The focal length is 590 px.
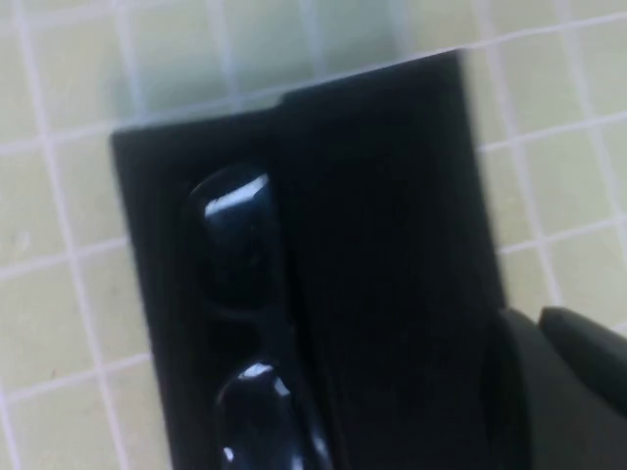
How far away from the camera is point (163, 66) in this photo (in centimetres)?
27.9

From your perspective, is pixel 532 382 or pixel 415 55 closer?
pixel 532 382

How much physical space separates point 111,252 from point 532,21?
23.9 cm

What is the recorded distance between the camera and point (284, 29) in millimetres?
289

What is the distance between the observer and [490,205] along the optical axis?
11.66 inches

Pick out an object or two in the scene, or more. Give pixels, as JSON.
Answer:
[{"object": "case", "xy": [392, 245]}, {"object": "glasses", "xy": [241, 293]}]

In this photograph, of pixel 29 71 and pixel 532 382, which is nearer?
pixel 532 382

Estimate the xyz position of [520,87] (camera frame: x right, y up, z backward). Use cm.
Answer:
(10.6, 8.1, -30.4)

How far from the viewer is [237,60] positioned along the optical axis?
284 millimetres

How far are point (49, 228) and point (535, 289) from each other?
231mm

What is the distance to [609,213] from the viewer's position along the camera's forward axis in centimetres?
30.5

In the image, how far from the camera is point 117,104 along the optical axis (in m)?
0.275

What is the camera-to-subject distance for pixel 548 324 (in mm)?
112

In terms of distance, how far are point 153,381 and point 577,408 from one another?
22.0 cm

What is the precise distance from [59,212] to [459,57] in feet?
0.678

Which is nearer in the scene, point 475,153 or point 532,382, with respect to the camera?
point 532,382

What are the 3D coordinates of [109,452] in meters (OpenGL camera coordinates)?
(-0.089, -0.090, -0.263)

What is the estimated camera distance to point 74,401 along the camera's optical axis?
0.264 metres
